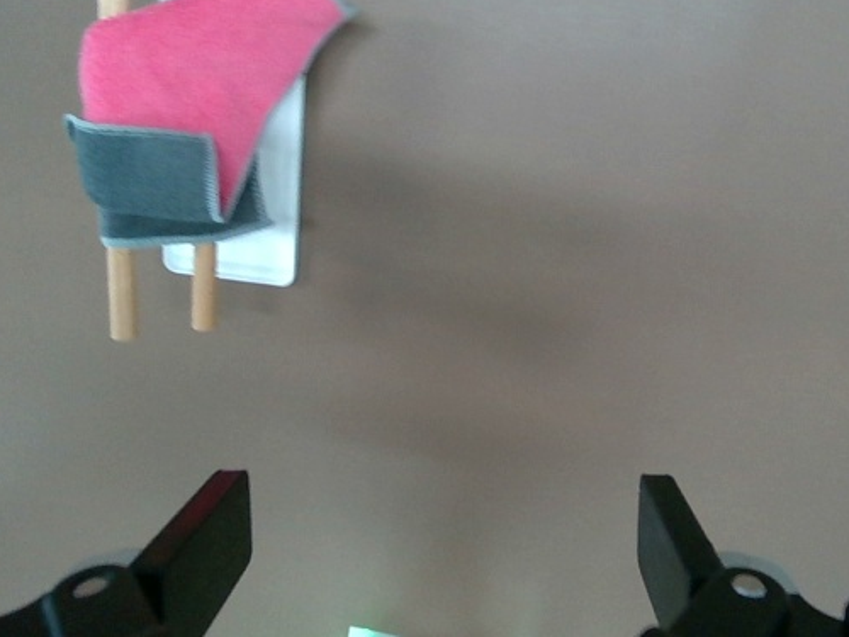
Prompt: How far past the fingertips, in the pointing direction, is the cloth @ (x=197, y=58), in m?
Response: 0.231 metres from the fingertips.

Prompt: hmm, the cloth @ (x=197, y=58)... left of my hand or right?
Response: Pretty sure it's left.

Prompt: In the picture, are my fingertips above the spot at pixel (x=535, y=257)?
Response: No.

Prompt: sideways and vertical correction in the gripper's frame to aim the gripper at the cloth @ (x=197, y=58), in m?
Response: It's 0.160 metres to the left and 0.146 metres up in the gripper's frame.

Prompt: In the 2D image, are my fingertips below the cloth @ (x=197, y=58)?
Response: Yes.

